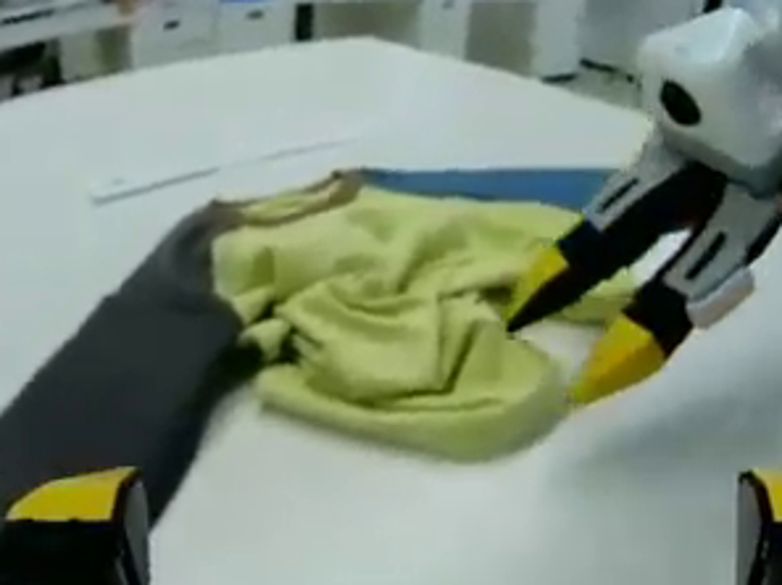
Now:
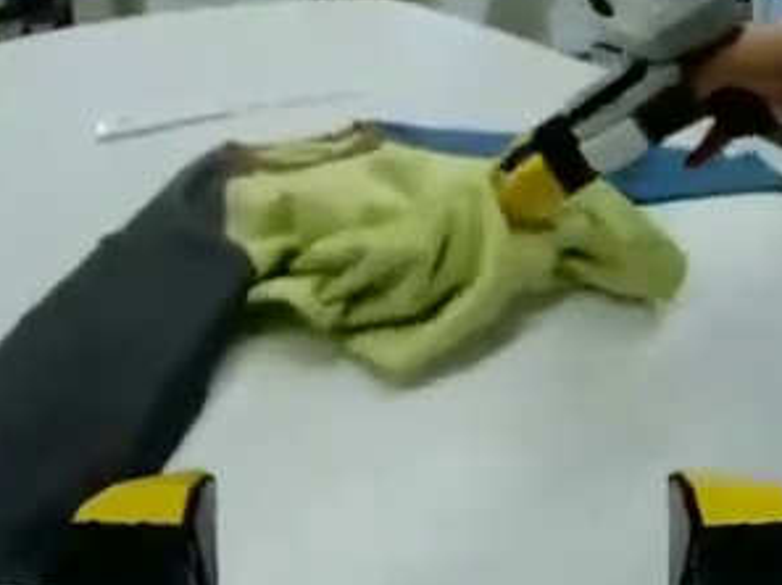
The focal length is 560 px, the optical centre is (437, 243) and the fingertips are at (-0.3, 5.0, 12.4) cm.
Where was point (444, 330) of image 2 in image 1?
[425, 371]
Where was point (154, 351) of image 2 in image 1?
[150, 408]
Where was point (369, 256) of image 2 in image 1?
[351, 305]
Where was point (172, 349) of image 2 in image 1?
[167, 405]
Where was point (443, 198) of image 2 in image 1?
[423, 243]
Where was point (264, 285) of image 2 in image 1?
[248, 336]
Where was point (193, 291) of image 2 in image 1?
[185, 348]
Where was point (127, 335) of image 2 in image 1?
[126, 394]
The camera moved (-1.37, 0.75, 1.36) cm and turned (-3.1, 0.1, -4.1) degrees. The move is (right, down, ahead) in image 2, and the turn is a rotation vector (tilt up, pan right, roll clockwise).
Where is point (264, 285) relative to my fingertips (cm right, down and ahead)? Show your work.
Same point in image 1: (248, 336)
Lens distortion: too large to triangulate
Depth by eye ~ 25.1 cm
Right of the camera ~ -8.0 cm
Down from the camera ~ 1.9 cm
From the fingertips = (right, down, depth) - fingertips = (-8.0, 1.9, 25.1) - (-0.3, 5.0, 12.4) = (-7.7, -3.1, 12.7) cm
Between the fingers? no
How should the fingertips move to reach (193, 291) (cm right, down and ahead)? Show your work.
Same point in image 1: (185, 348)
Lens distortion: too large to triangulate
Depth by eye ~ 25.2 cm
Right of the camera ~ -11.8 cm
Down from the camera ~ 2.3 cm
From the fingertips = (right, down, depth) - fingertips = (-11.8, 2.3, 25.2) - (-0.3, 5.0, 12.4) = (-11.5, -2.7, 12.8) cm
Between the fingers? no
